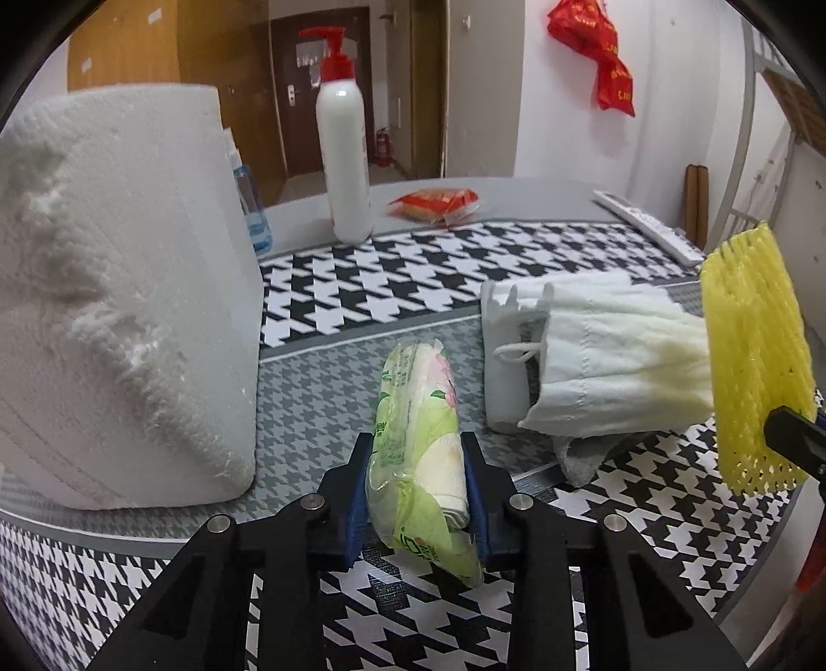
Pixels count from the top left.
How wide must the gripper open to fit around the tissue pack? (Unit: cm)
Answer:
3
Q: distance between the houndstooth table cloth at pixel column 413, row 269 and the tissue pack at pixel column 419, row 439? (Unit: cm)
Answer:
17
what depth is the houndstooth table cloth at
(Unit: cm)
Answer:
24
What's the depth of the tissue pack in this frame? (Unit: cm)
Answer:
10
